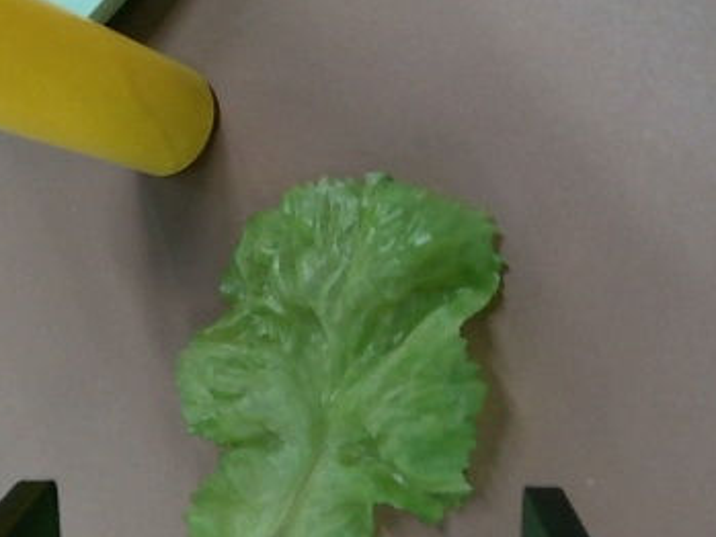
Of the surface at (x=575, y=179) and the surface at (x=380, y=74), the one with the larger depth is the surface at (x=380, y=74).
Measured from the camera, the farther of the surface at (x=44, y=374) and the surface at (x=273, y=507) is the surface at (x=44, y=374).
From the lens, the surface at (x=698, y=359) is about 23cm away.
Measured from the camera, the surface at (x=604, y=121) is 24cm away.
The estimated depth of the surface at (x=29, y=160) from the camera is 37cm.
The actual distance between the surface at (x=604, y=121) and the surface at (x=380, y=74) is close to 8cm.
